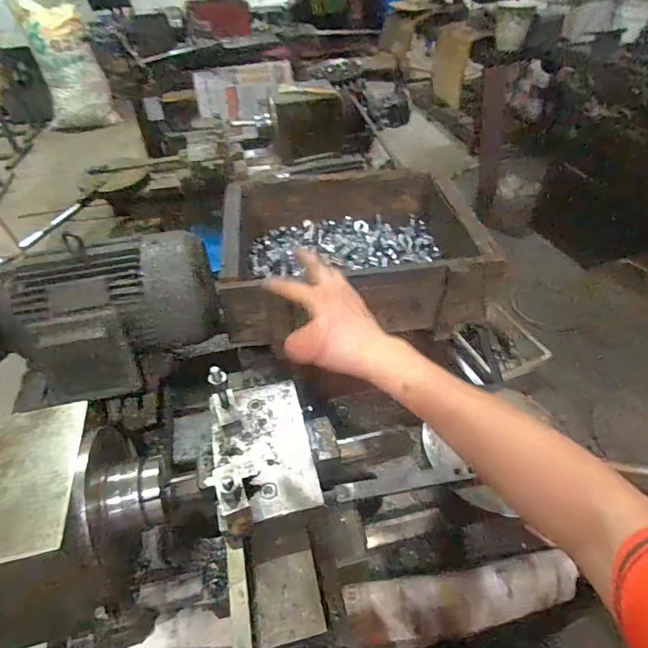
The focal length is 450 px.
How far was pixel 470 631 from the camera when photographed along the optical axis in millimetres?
566

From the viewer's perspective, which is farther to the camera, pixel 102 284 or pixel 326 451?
pixel 102 284

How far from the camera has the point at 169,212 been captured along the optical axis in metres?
1.473

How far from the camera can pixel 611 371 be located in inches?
65.74

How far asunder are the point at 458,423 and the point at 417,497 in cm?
26.1

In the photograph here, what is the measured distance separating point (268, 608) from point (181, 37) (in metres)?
2.734

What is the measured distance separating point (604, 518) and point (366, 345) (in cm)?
21.4

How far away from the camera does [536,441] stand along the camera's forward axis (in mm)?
344

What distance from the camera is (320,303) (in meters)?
0.421

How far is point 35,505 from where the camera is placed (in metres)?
0.396

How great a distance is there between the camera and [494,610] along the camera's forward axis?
0.572m

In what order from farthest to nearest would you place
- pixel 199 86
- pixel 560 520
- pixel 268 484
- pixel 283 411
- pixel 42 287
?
pixel 199 86, pixel 42 287, pixel 283 411, pixel 268 484, pixel 560 520

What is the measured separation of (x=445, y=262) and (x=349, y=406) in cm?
31.8

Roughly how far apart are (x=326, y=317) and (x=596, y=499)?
0.816 feet

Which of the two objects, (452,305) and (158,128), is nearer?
(452,305)

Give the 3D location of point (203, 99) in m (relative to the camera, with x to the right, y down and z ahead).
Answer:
(-0.683, -1.280, 2.548)

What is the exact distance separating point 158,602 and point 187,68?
8.658 feet

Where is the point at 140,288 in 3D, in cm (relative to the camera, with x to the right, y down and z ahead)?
(-28.3, -5.5, 69.0)

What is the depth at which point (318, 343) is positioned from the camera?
1.336ft

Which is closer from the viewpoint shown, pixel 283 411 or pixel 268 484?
pixel 268 484

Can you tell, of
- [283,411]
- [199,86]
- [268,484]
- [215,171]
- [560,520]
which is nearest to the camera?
[560,520]

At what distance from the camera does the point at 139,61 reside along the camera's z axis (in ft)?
7.987

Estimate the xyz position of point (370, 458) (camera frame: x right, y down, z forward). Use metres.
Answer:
(0.065, 0.187, 0.620)
